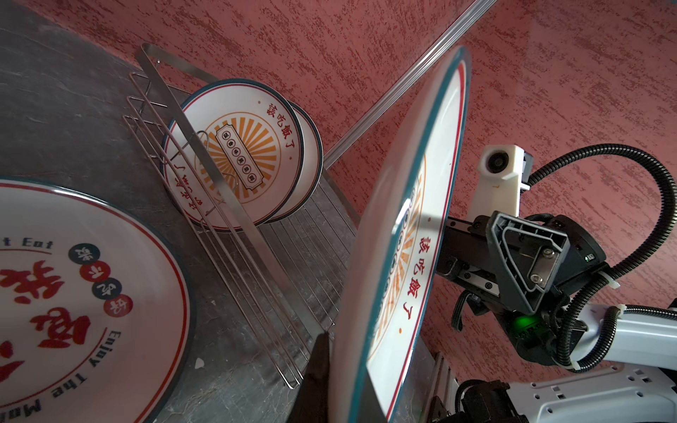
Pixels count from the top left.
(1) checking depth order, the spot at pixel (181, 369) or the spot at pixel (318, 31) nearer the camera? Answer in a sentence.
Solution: Of the two, the spot at pixel (181, 369) and the spot at pixel (318, 31), the one nearest the camera is the spot at pixel (181, 369).
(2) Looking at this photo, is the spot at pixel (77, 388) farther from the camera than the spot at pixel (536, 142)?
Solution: No
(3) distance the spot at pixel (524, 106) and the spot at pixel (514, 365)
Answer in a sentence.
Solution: The straight-line distance between the spot at pixel (524, 106) and the spot at pixel (514, 365) is 0.669 m.
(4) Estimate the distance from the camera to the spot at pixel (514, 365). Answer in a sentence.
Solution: The spot at pixel (514, 365) appears at a camera distance of 0.630 m.
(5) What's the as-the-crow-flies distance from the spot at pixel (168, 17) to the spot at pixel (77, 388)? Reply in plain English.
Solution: Straight-line distance, the spot at pixel (168, 17) to the spot at pixel (77, 388): 0.506 m.
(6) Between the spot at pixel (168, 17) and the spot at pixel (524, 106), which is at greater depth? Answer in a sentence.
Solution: Of the spot at pixel (168, 17) and the spot at pixel (524, 106), the more remote from the camera is the spot at pixel (524, 106).
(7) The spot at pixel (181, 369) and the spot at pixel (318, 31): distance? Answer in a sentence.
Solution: In the real scene, the spot at pixel (181, 369) and the spot at pixel (318, 31) are separated by 0.635 m, point to point.
